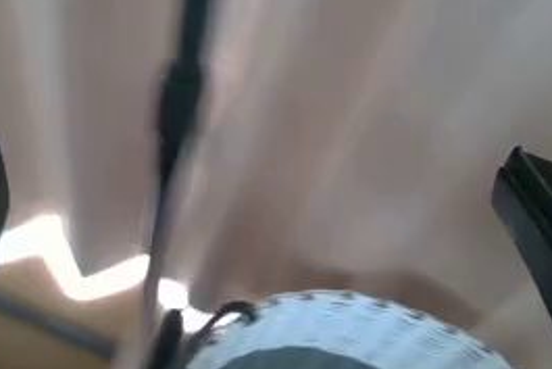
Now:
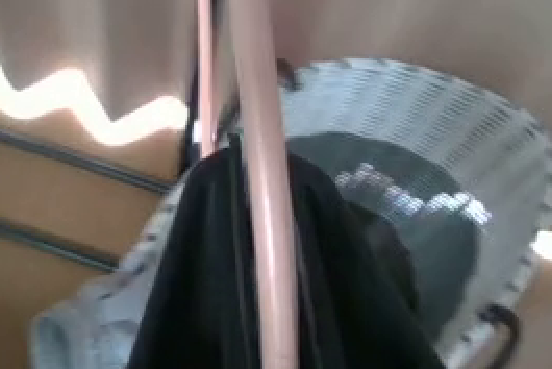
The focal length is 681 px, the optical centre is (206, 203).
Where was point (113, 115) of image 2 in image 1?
[85, 270]
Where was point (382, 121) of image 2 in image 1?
[354, 343]
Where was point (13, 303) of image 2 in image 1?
out of view
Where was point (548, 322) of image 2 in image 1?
out of view
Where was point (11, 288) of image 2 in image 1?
out of view
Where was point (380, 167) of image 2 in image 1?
out of view
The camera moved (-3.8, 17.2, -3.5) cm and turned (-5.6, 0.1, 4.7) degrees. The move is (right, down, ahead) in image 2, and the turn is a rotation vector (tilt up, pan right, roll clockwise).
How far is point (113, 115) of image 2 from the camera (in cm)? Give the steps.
Match in image 1: (85, 270)
Lens distortion: small
With the camera's turn undone = (85, 270) rotated by (5.6, -0.1, -4.7) degrees = (88, 213)
Parallax in y = 213 − 115 = 98 px
Pixels from centre = 213 − 203 = 10 px
Depth = (focal length × move down − pixels from centre × move ahead) / parallax = (681 × 17.2 − 10 × (-3.5)) / 98 = (11713.2 − (-35)) / 98 = 11748.2 / 98 = 119.9 cm
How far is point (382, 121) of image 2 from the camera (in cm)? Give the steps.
Match in image 1: (354, 343)
Lens distortion: small
With the camera's turn undone = (354, 343) rotated by (5.6, -0.1, -4.7) degrees = (359, 263)
Parallax in y = 263 − 121 = 142 px
Pixels from centre = 263 − 203 = 60 px
Depth = (focal length × move down − pixels from centre × move ahead) / parallax = (681 × 17.2 − 60 × (-3.5)) / 142 = (11713.2 − (-210)) / 142 = 11923.2 / 142 = 84.0 cm
